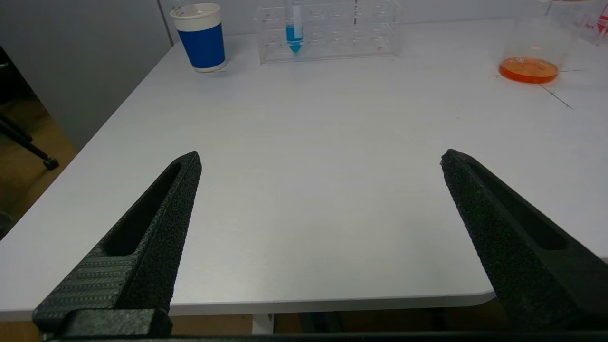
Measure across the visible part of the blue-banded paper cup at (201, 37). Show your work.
Actual size ≈ 6.5 cm
Endpoints: (181, 40), (222, 35)
Apparent size = √((222 - 181)² + (40 - 35)²) = 41 px
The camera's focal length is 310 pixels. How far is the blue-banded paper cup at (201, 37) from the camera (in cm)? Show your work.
Distance from the camera = focal length × actual size / apparent size = 310 × 6.5 / 41 = 49.1 cm
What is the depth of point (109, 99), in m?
0.855
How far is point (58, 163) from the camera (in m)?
1.588
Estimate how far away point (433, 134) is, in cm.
34.1
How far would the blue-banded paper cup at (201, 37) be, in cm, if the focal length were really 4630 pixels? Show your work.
Distance from the camera = focal length × actual size / apparent size = 4630 × 6.5 / 41 = 734.0 cm
